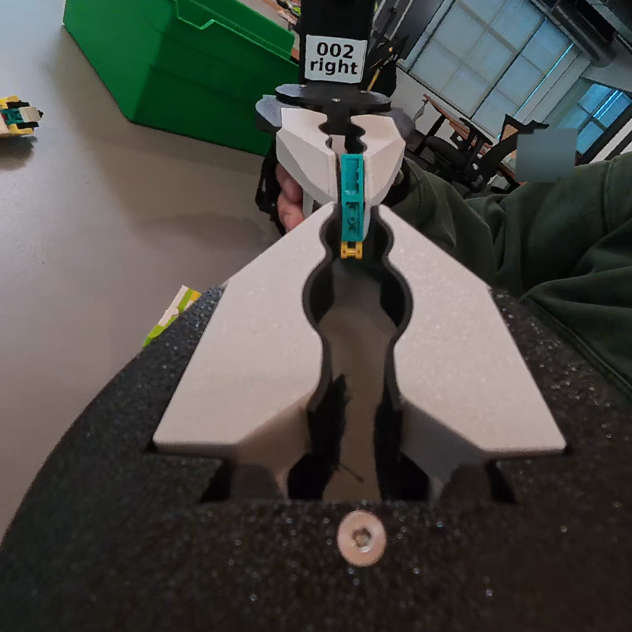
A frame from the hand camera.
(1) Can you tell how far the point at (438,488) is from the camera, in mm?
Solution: About 82 mm.
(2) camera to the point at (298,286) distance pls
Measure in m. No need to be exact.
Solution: It's roughly 0.10 m from the lens.
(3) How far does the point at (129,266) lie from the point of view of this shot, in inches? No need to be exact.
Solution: I'd say 9 in.
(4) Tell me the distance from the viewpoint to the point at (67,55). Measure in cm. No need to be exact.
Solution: Looks like 36 cm.
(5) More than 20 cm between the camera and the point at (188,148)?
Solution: Yes
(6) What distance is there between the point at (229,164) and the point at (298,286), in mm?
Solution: About 321 mm apart.
